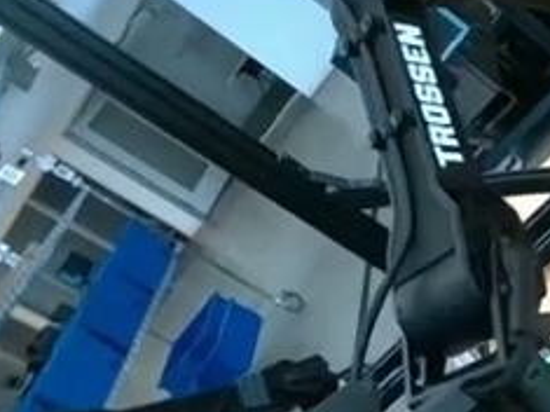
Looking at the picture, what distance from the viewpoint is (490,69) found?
2.875 meters

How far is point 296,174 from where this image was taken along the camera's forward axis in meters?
0.777

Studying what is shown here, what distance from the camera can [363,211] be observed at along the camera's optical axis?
0.801 meters

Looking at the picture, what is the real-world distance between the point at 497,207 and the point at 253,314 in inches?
153.50

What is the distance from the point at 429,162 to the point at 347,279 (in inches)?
139.60

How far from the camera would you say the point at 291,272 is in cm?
464.5

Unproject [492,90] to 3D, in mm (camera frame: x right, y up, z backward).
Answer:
(850, 454, -2896)

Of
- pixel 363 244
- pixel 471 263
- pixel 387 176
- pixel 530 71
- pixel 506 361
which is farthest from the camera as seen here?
pixel 530 71

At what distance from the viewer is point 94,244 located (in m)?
4.386

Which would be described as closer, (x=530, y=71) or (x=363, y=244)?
(x=363, y=244)

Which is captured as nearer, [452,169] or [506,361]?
[506,361]

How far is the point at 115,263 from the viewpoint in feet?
13.618

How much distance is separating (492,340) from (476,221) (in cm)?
6.2

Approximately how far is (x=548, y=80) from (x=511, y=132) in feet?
0.804

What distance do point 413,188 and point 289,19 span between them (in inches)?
198.17

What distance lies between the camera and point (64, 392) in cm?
353.3

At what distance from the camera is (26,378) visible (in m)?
3.830

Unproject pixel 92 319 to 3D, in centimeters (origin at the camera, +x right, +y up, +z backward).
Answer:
(-85.0, -55.6, -384.5)

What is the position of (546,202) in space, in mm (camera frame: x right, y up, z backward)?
(304, 6, -813)

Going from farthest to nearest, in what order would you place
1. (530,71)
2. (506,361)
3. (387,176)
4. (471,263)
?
(530,71) → (387,176) → (471,263) → (506,361)

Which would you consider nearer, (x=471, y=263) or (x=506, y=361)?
(x=506, y=361)

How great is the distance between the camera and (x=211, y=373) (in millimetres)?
3776

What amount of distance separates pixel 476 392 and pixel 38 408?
3.366 metres
